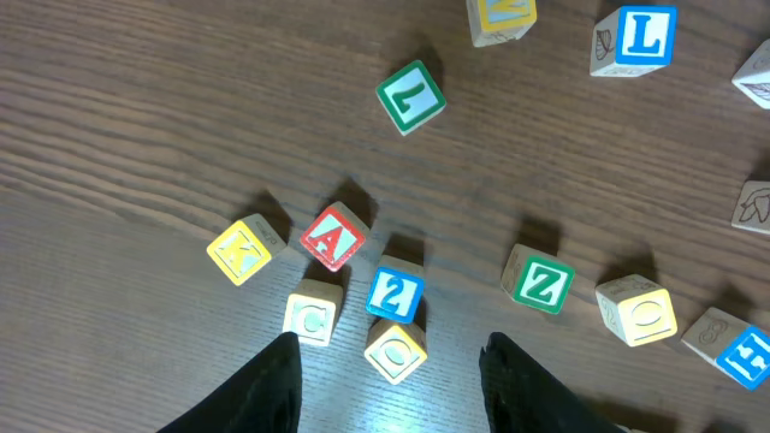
[request] How broad is the wooden cube at (314, 302)? A rough figure will do.
[reply] 3 cm
